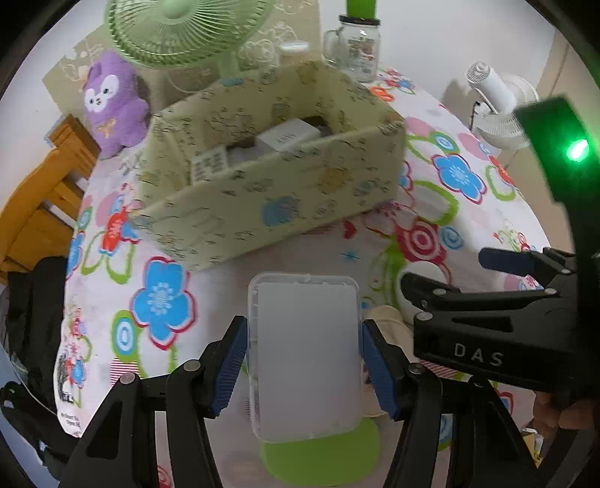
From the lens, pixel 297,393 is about 93 mm away.
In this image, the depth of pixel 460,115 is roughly 599 mm.
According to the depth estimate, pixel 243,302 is 188 mm from the camera.
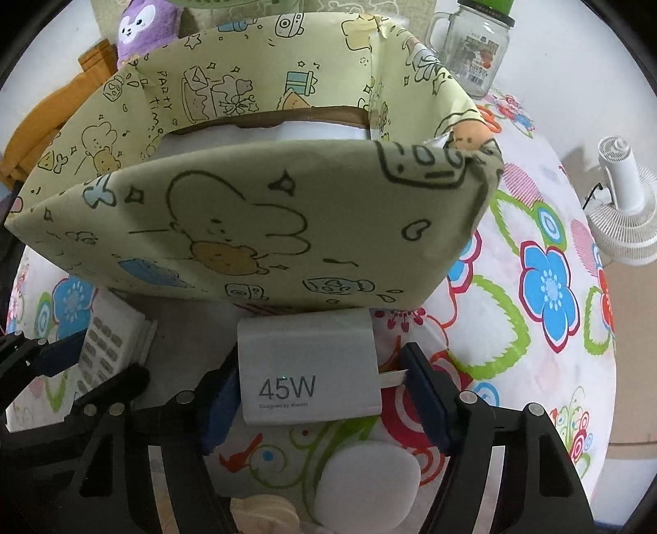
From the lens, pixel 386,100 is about 102 mm away.
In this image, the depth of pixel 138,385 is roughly 95 mm.
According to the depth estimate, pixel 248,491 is 93 mm from the camera.
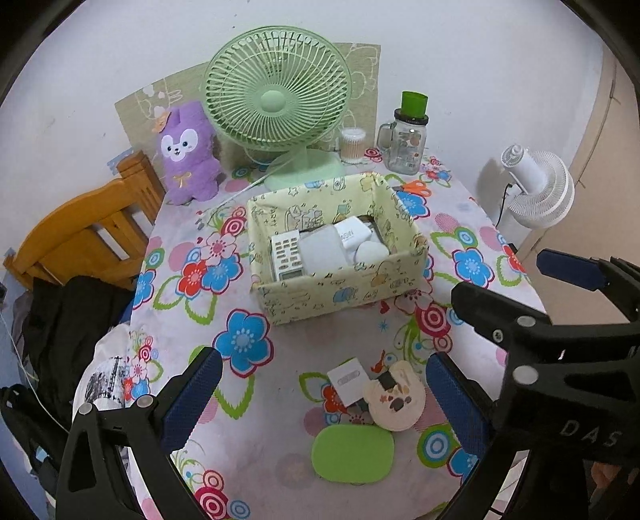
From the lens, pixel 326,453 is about 222 mm away.
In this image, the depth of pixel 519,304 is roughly 71 mm.
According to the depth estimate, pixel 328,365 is 286 mm from the camera.
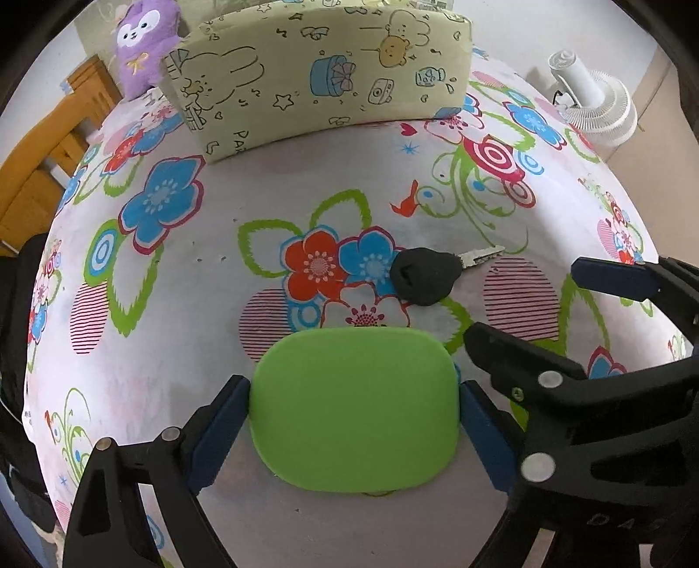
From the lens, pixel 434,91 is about 143 mm away.
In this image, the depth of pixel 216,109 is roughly 117 mm.
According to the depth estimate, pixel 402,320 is 125 mm from the camera.
